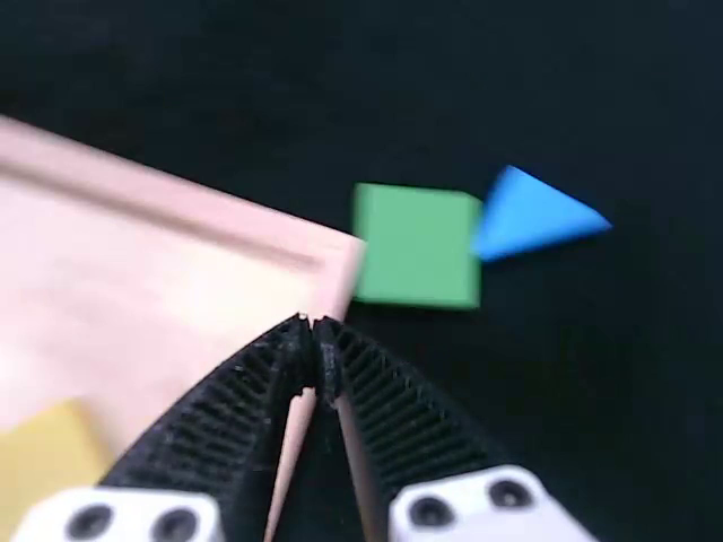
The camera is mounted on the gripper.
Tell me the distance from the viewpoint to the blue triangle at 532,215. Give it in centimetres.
Around 16.6 cm
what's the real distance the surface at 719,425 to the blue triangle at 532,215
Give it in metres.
Around 0.093 m
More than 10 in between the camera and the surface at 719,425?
No
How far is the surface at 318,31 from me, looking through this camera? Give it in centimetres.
Around 17.8 cm
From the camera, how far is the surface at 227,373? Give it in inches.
Around 4.2 in
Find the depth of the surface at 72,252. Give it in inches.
Around 5.9 in
